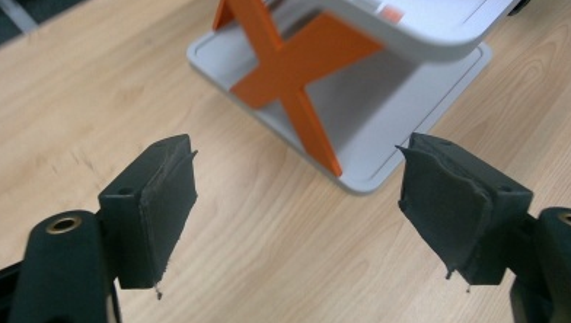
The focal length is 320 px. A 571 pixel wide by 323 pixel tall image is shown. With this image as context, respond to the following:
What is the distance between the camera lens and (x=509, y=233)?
74 mm

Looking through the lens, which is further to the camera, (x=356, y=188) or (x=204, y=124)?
(x=204, y=124)

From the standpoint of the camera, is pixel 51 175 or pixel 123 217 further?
pixel 51 175

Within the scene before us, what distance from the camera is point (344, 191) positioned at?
287 millimetres

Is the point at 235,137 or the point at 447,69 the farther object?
the point at 447,69

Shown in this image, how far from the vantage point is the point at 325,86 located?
335 millimetres

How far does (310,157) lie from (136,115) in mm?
189

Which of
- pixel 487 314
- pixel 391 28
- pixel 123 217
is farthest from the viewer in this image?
pixel 487 314

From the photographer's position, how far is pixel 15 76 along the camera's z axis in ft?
1.163

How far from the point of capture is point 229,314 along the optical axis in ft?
0.786

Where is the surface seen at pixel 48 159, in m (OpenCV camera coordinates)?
(-0.232, -0.002, 0.302)

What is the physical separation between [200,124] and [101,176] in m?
0.106

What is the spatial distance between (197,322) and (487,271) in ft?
0.719

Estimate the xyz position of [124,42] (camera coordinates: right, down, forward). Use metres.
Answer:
(-0.195, -0.144, 0.379)

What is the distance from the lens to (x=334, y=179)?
0.287 metres

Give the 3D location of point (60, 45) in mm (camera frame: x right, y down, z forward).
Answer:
(-274, -141, 378)

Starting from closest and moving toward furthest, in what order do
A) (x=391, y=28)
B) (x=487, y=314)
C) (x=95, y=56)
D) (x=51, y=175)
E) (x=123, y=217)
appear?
(x=123, y=217), (x=391, y=28), (x=487, y=314), (x=51, y=175), (x=95, y=56)

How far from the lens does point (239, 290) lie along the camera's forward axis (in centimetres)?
24.8

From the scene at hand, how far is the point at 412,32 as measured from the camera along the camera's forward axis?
0.451ft

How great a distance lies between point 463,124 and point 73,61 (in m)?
0.439

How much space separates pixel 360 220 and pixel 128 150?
0.230 meters

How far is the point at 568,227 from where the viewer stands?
6.6cm

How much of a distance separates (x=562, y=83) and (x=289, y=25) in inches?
12.11
